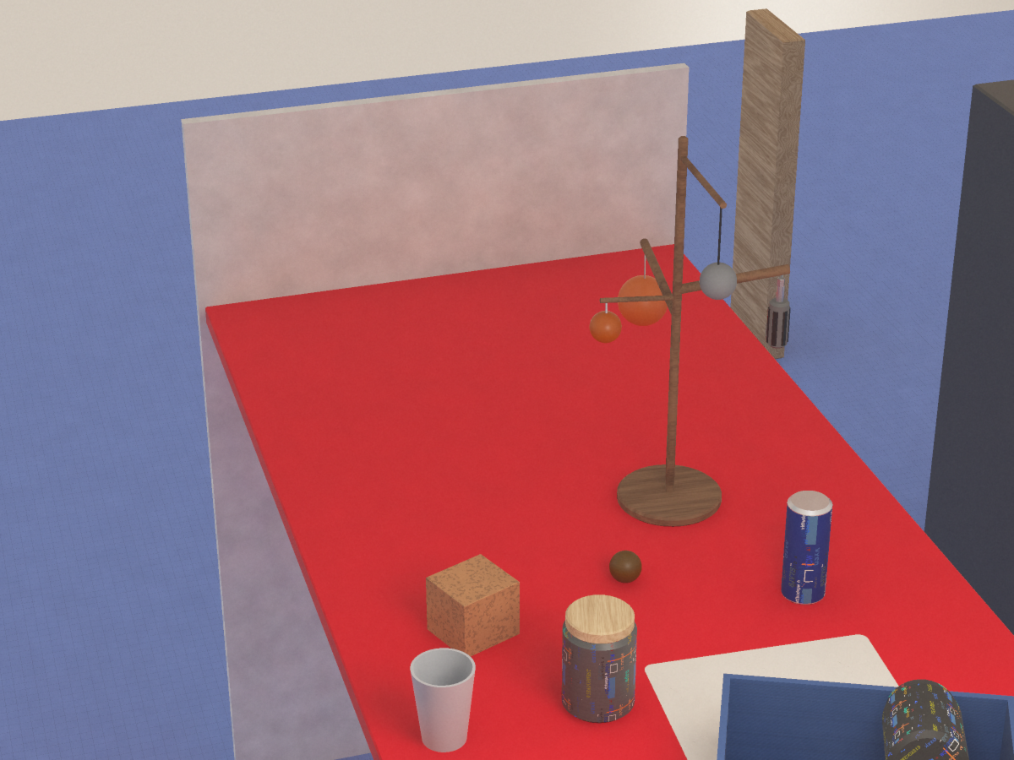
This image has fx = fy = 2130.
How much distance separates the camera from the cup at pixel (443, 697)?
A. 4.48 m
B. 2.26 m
B. 2.26 m
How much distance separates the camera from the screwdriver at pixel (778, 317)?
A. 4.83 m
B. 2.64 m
B. 2.64 m
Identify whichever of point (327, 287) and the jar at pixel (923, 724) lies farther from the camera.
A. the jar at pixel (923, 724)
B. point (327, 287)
B. point (327, 287)
